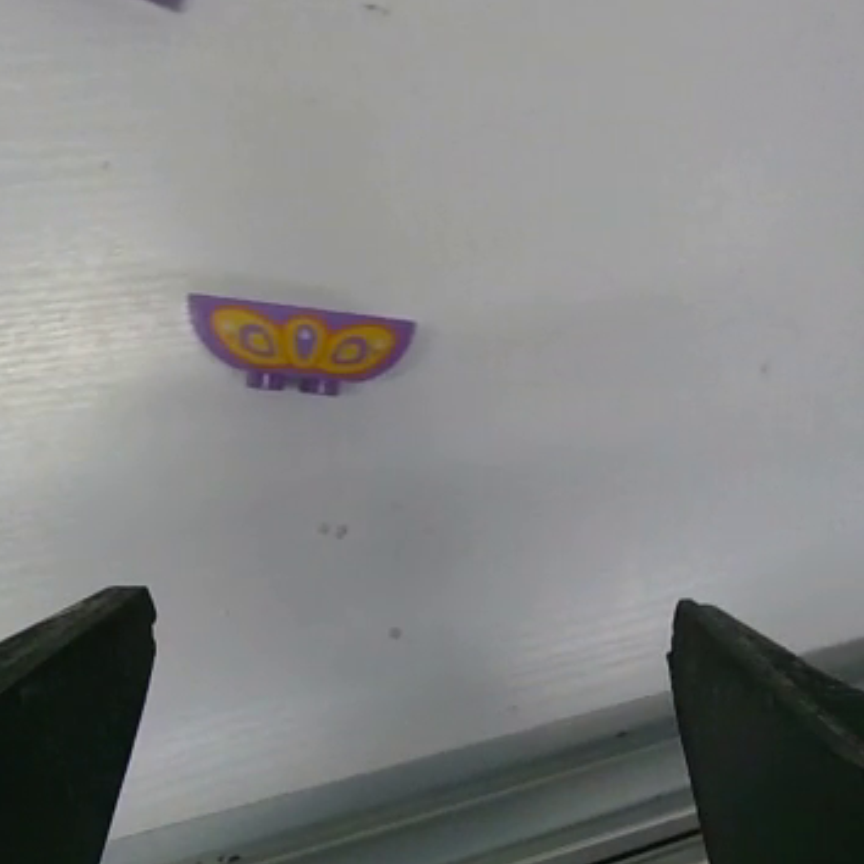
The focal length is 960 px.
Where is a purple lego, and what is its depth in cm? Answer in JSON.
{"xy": [284, 347], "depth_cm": 26.4}
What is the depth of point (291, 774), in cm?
31.2
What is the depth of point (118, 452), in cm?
28.5
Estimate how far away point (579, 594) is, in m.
0.333
